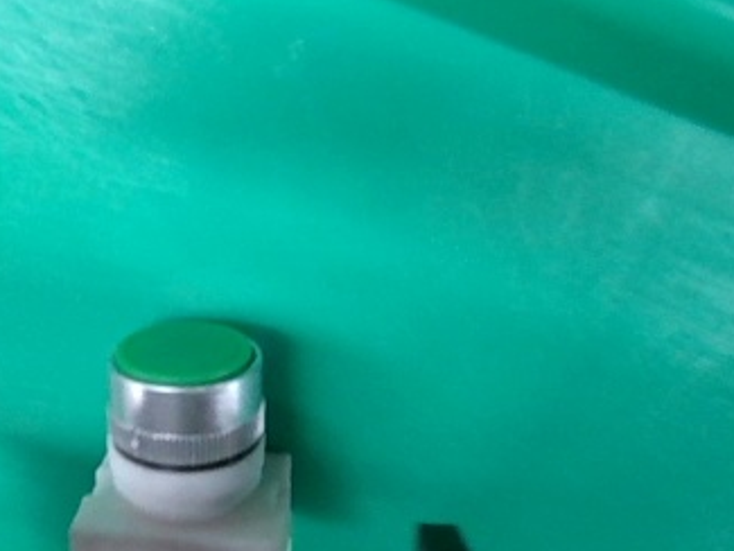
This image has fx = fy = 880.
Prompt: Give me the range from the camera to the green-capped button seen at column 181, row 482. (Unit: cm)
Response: Around 14.4 cm

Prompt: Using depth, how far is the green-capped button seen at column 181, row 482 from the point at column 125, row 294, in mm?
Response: Around 38 mm

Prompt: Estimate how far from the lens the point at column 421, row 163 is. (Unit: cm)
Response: Around 15.5 cm

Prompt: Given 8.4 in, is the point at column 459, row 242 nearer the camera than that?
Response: Yes

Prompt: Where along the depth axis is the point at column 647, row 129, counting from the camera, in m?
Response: Around 0.154 m

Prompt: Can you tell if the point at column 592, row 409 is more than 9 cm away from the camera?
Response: Yes

